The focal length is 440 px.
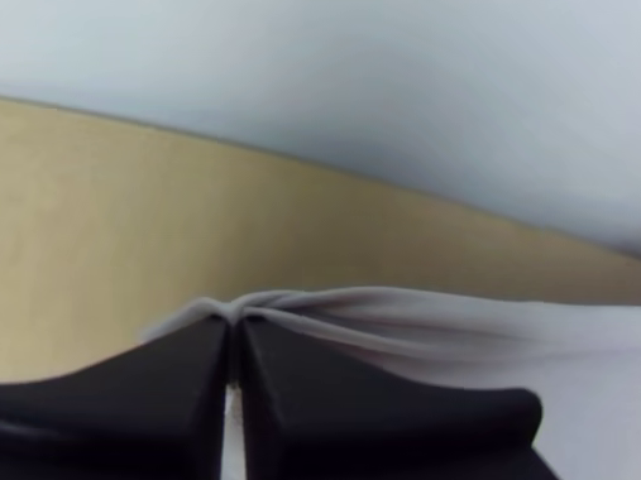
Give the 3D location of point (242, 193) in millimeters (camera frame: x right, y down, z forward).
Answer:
(-46, -27, 256)

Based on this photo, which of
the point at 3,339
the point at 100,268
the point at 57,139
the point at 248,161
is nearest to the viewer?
the point at 3,339

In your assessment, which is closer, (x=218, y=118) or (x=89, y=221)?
(x=89, y=221)

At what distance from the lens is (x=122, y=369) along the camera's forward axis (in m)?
0.058

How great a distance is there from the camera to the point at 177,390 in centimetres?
5.2

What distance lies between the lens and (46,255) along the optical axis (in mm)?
184

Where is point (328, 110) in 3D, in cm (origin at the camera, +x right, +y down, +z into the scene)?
(0.7, -8.7, 28.9)

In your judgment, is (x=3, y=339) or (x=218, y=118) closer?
(x=3, y=339)

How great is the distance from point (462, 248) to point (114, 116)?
0.266 metres

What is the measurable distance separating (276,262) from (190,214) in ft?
0.180

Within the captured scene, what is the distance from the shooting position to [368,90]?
277mm

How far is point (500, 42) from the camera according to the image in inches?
9.88

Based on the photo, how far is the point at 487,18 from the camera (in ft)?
0.771

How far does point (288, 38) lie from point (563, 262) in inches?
12.91

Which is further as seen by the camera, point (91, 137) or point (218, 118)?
point (218, 118)

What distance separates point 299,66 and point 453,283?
0.178m

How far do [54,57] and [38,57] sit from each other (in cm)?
1.2

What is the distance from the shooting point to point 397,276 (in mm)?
277

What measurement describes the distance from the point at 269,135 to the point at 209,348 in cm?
24.3

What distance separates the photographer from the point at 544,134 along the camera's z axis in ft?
1.094

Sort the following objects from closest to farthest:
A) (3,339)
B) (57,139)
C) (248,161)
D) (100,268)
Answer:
1. (3,339)
2. (100,268)
3. (57,139)
4. (248,161)

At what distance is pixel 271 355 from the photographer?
2.80 inches

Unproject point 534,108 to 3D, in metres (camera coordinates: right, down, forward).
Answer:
(0.174, -0.099, 0.307)
